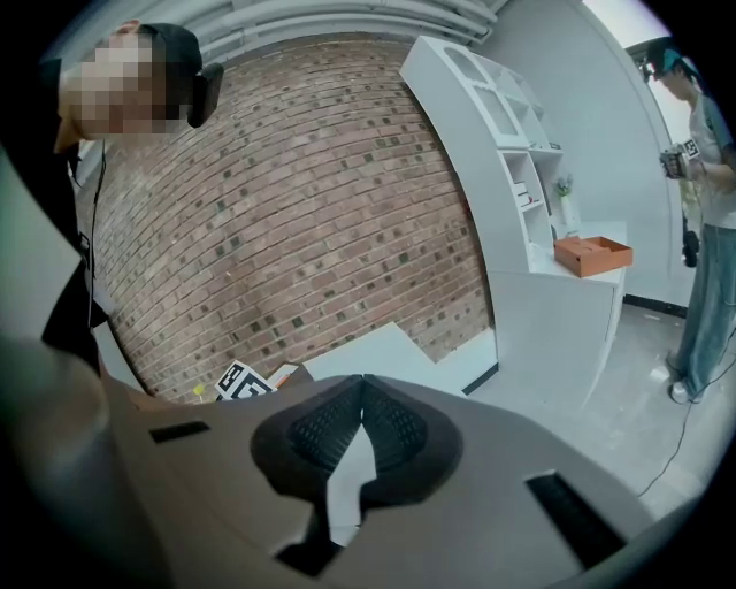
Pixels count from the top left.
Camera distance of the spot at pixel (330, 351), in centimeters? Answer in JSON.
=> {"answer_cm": 71.6}
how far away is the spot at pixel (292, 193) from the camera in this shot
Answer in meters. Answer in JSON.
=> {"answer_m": 0.617}
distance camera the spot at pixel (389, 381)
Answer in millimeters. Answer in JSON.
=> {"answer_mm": 95}
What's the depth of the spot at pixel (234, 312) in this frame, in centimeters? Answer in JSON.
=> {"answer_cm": 63.6}
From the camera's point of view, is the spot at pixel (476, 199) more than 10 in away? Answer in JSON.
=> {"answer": true}
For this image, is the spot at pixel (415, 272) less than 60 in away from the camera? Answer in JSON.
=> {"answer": true}
